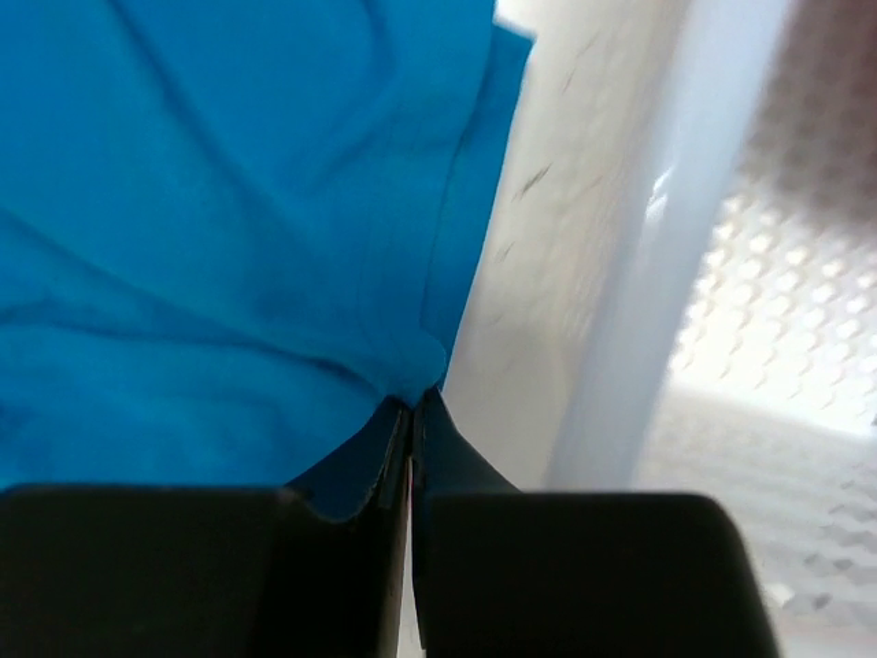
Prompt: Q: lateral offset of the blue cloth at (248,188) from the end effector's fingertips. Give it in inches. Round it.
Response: Left by 2in.

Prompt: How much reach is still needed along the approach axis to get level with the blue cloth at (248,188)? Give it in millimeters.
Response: Approximately 53mm.

